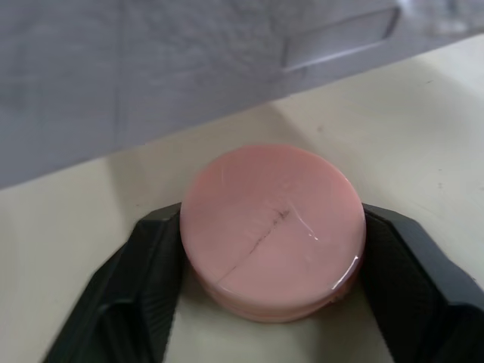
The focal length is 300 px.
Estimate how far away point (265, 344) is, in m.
0.074
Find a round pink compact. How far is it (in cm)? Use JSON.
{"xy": [273, 217], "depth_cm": 8.6}
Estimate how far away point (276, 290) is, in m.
0.075
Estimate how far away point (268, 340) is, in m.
0.074
